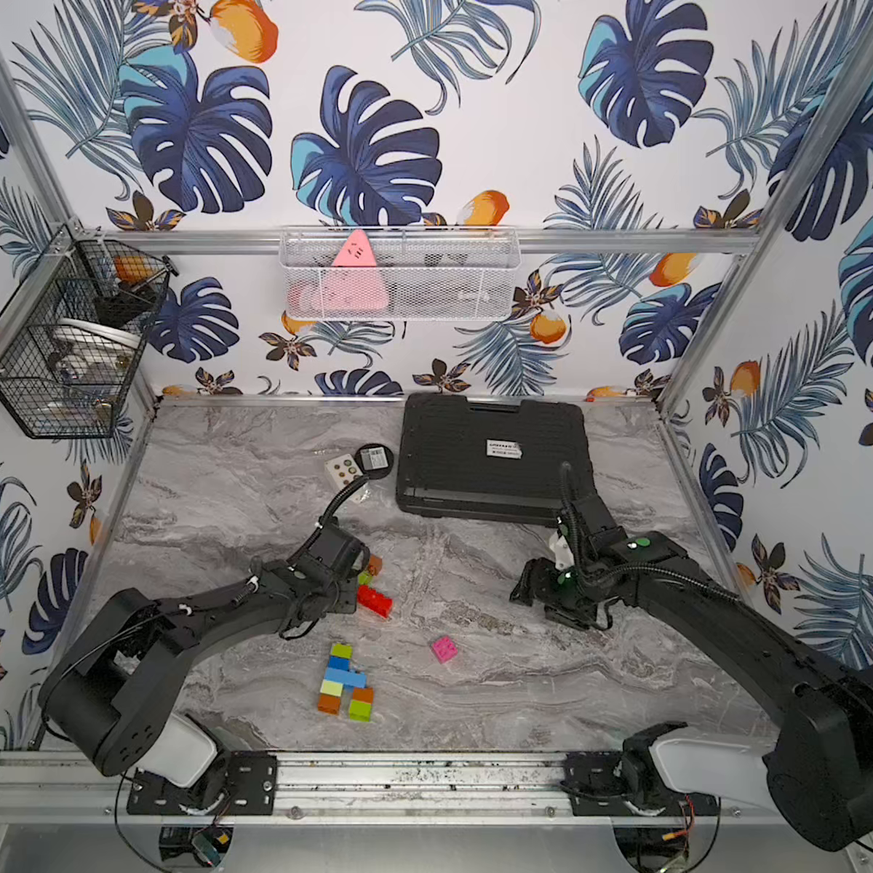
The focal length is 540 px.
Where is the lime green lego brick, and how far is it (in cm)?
(359, 711), 80.8 cm
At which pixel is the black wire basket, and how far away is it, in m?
(60, 359), 0.848 m
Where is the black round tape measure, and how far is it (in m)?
(375, 460), 1.113 m
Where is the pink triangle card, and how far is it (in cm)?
(352, 284), 92.5 cm
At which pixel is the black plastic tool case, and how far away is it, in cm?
(452, 457), 105.2 cm
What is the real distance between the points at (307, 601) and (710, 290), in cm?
96.5
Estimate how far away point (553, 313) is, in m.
1.096
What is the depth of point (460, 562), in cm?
99.0
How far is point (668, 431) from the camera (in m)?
1.238
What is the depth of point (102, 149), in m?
0.850
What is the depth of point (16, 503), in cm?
83.1
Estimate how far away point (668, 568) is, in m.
0.577
